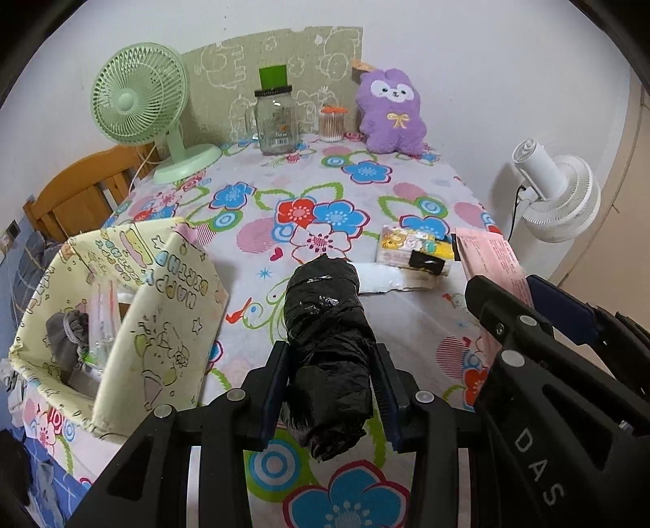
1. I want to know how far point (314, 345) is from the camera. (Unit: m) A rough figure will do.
Approximately 0.10 meters.
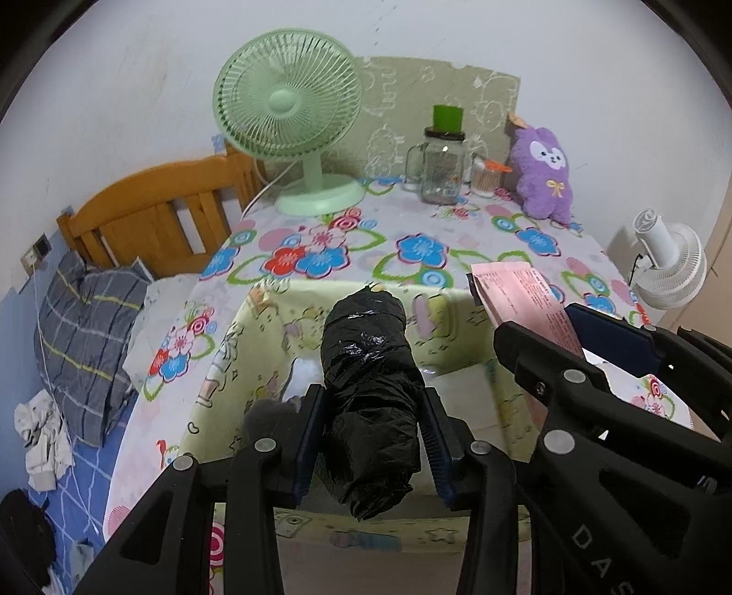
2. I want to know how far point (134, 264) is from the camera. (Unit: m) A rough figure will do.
Approximately 0.67 meters.
